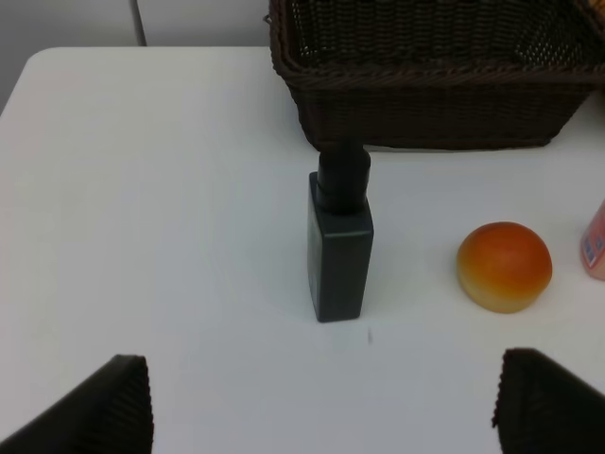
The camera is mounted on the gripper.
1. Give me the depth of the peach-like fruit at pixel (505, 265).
Approximately 16.1 in.
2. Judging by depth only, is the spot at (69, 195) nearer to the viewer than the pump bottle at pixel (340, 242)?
Nope
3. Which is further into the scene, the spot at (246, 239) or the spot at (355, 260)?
The spot at (246, 239) sits farther back.
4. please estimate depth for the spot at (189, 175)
21.2 in.
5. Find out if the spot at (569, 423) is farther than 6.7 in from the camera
Nope
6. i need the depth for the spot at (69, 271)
About 18.1 in.
